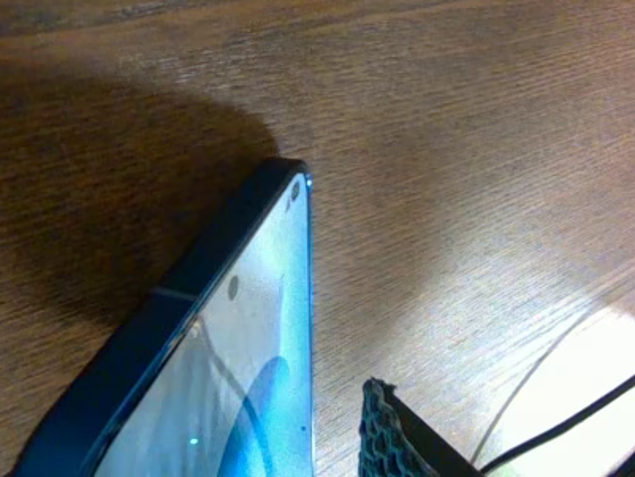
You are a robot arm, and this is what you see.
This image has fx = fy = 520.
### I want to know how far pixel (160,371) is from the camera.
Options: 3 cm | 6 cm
6 cm

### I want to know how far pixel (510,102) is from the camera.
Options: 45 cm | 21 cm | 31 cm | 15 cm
15 cm

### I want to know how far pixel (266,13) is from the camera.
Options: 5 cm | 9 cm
9 cm

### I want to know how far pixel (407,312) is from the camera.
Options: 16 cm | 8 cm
16 cm

